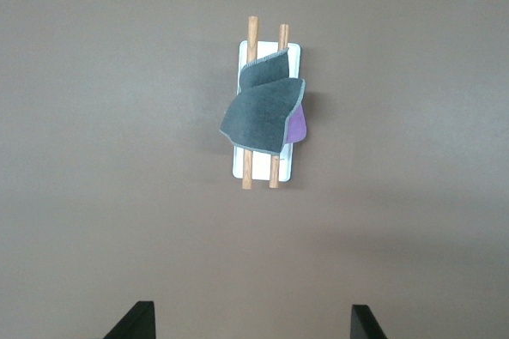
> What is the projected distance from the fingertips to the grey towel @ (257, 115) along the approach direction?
Approx. 32.3 cm.
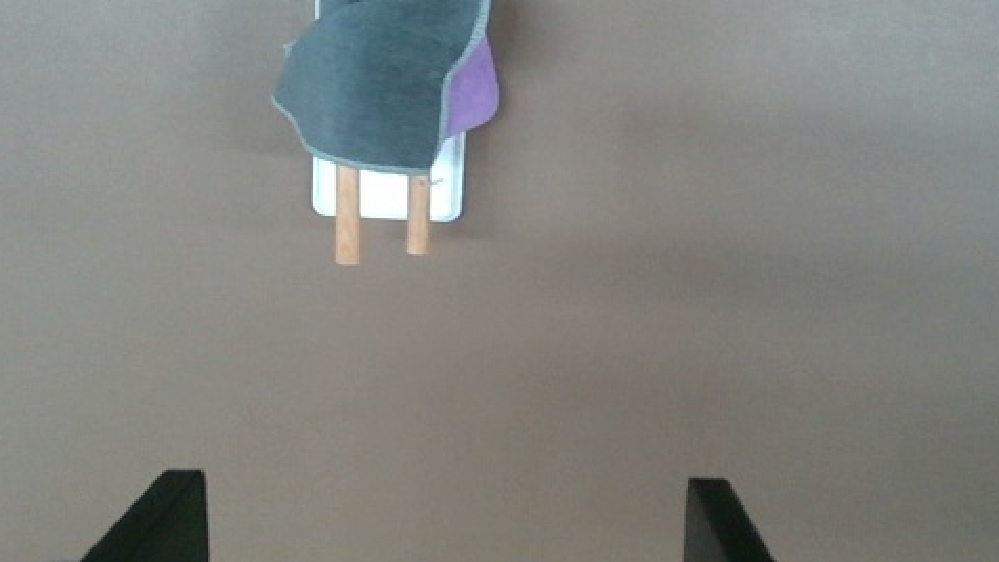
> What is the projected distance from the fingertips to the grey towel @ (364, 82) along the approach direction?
Approx. 28.5 cm.
